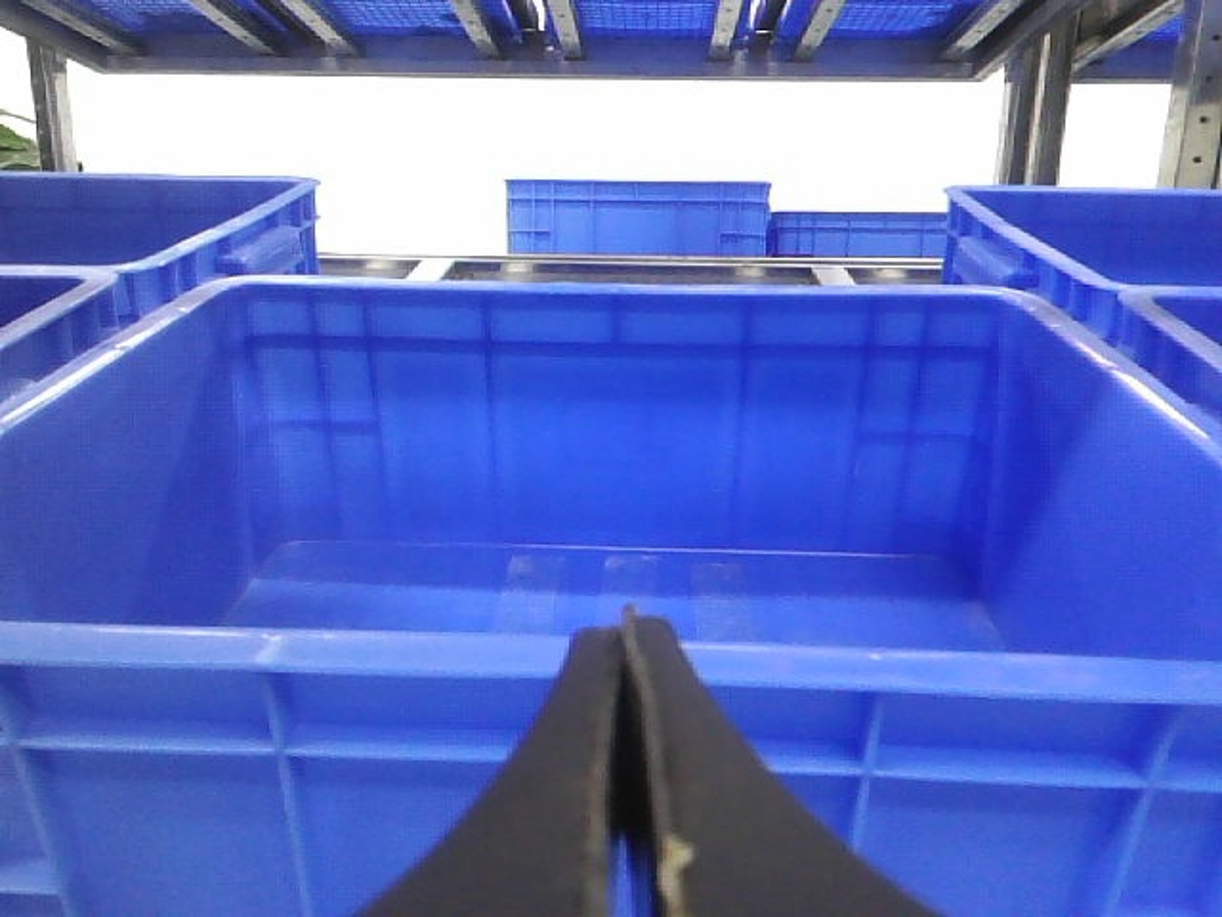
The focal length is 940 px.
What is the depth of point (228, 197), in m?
0.82
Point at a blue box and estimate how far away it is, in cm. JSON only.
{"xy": [799, 234], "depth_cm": 189.5}
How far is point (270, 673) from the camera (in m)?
0.22
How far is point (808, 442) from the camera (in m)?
0.53
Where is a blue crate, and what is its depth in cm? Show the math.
Pixel: (558, 218)
Edge pixels: (508, 216), (766, 219)
Size in the image = sqrt((766 - 508)**2 + (219 - 216)**2) = 258 px
Physical size ~ 42.3 cm
Depth = focal length * physical size / size in the image = 940 * 42.3 / 258 = 154.1 cm
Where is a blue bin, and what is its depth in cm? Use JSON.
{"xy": [316, 516], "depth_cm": 55.5}
